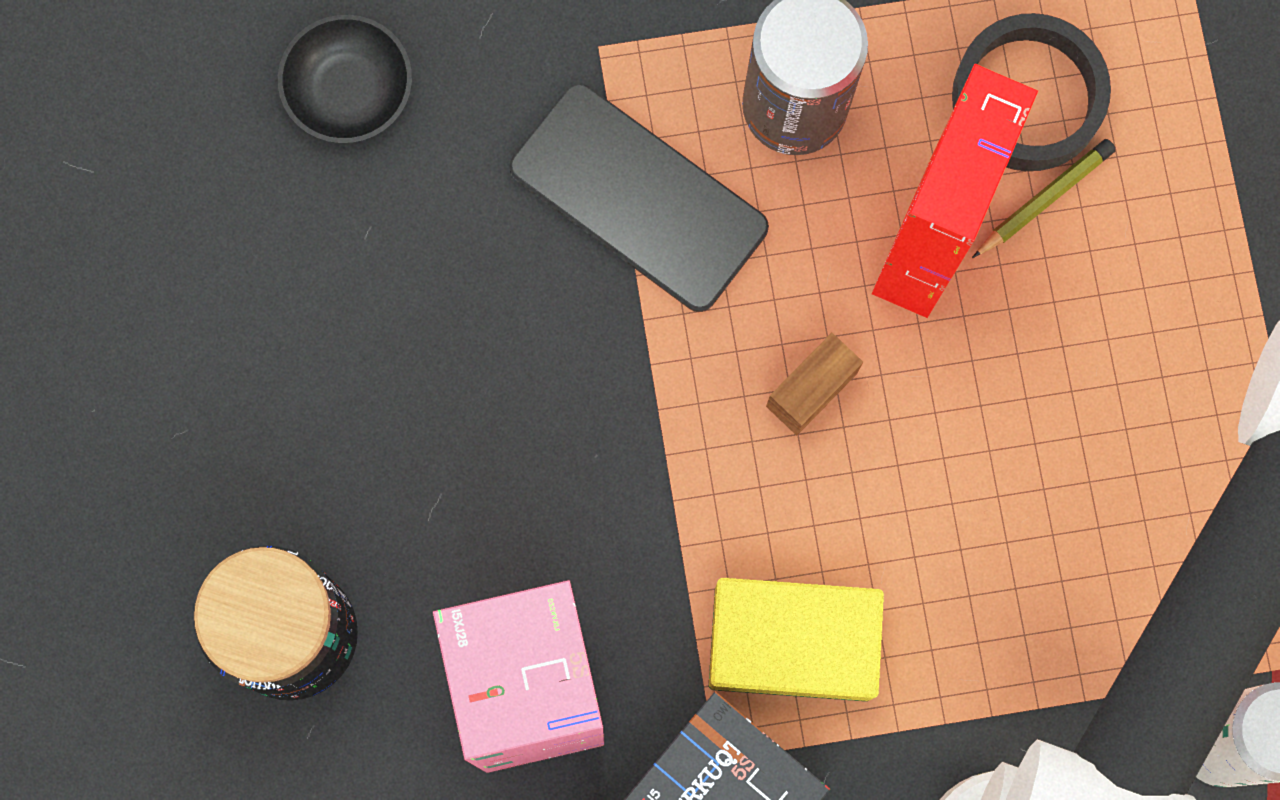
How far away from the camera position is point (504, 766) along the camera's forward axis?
136.1 centimetres

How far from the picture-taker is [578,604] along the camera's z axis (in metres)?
1.410

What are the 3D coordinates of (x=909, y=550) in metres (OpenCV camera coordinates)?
(0.162, 0.091, 1.416)

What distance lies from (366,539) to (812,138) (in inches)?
14.27

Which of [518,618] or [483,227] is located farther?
[483,227]

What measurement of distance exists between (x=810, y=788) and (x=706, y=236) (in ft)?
1.126

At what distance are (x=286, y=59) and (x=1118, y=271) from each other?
0.529m

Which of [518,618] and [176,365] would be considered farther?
[176,365]

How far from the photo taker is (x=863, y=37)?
1350 mm

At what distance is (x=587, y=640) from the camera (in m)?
1.406

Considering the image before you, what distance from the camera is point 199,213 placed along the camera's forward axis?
145.2 centimetres

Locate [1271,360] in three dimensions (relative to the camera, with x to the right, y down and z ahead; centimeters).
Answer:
(32.7, -2.0, 121.7)

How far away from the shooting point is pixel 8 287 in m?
1.442

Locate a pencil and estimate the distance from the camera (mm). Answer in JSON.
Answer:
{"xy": [1048, 195], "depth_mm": 1448}

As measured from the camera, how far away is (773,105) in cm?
137.9

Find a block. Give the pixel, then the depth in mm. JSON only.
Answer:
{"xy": [814, 383], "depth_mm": 1398}

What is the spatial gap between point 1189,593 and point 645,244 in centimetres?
43.3

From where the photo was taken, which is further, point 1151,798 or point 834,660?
point 834,660

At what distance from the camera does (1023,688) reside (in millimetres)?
1402
